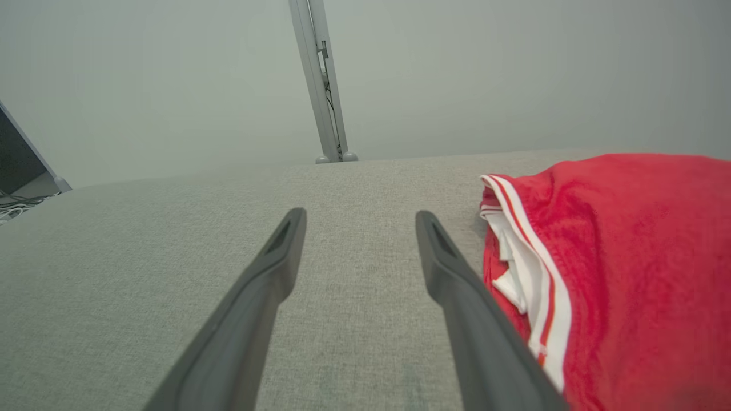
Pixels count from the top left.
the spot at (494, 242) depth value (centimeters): 22.4
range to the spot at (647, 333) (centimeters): 12.9
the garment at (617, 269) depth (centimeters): 14.6
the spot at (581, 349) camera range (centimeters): 13.3
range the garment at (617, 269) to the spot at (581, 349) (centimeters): 4.8
